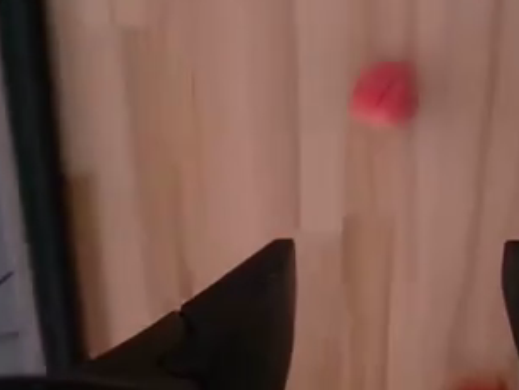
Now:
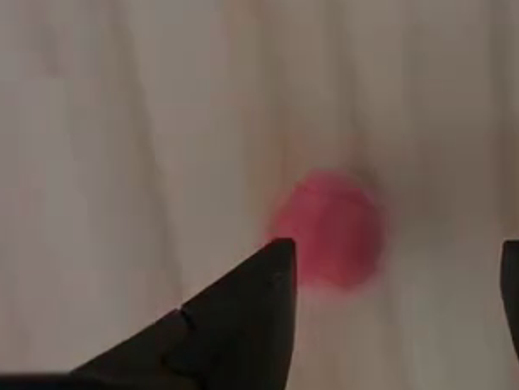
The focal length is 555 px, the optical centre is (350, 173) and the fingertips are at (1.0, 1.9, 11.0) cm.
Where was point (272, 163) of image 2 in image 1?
[361, 54]
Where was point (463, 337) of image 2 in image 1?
[451, 168]
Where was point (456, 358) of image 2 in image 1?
[444, 180]
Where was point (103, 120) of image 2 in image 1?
[270, 16]
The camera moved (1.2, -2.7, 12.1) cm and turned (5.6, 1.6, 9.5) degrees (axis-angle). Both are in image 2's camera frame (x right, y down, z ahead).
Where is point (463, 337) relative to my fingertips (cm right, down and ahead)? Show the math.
Match in image 1: (451, 168)
Lens distortion: small
Without the rotation = (451, 168) rotated by (-5.6, -1.6, -9.5) degrees = (438, 207)
Parallax in y = 207 − 337 = -130 px
Pixels from centre = 207 − 173 = 34 px
Depth = (focal length × move down − pixels from centre × move ahead) ÷ parallax = (555 × (-2.7) − 34 × 12.1) ÷ (-130) = (-1498.5 − 411.4) ÷ (-130) = -1909.9 ÷ (-130) = 14.7 cm
Right of the camera = (x − centre x) × depth ÷ focal length = (463 − 350) × 14.7 ÷ 555 = 3.0 cm
Down from the camera = (y − centre y) × depth ÷ focal length = (337 − 173) × 14.7 ÷ 555 = 4.3 cm
From the fingertips = (right, down, depth) − fingertips = (3.0, 4.3, 14.7) − (1.0, 1.9, 11.0) = (2.0, 2.4, 3.7) cm
Between the fingers? no
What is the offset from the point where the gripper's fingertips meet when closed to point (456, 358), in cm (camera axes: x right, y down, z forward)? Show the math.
Match in image 1: (444, 180)
Lens distortion: small
Without the rotation = (444, 180) rotated by (-5.6, -1.6, -9.5) degrees = (433, 220)
Parallax in y = 220 − 358 = -138 px
Pixels from centre = 220 − 173 = 47 px
Depth = (focal length × move down − pixels from centre × move ahead) ÷ parallax = (555 × (-2.7) − 47 × 12.1) ÷ (-138) = (-1498.5 − 568.7) ÷ (-138) = -2067.2 ÷ (-138) = 15.0 cm
Right of the camera = (x − centre x) × depth ÷ focal length = (456 − 350) × 15.0 ÷ 555 = 2.9 cm
Down from the camera = (y − centre y) × depth ÷ focal length = (358 − 173) × 15.0 ÷ 555 = 5.0 cm
From the fingertips = (right, down, depth) − fingertips = (2.9, 5.0, 15.0) − (1.0, 1.9, 11.0) = (1.9, 3.1, 4.0) cm
Between the fingers? no
